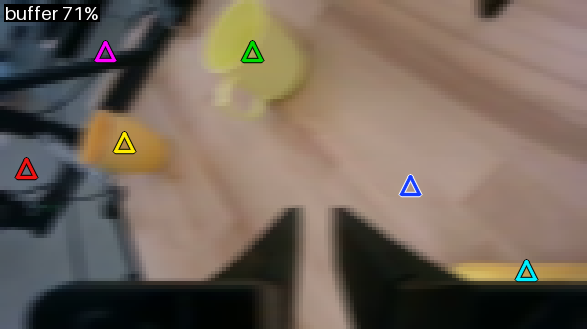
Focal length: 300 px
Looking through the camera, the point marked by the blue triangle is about 263 mm away.
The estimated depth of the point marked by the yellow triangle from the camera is 428 mm.
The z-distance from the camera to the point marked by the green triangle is 295 mm.
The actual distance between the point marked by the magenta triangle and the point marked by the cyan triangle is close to 987 mm.
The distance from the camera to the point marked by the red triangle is 3235 mm.
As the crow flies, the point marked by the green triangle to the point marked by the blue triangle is 198 mm.
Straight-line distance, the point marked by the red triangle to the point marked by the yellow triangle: 3868 mm.
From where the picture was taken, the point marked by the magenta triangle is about 811 mm away.
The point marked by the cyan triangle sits 202 mm from the camera.
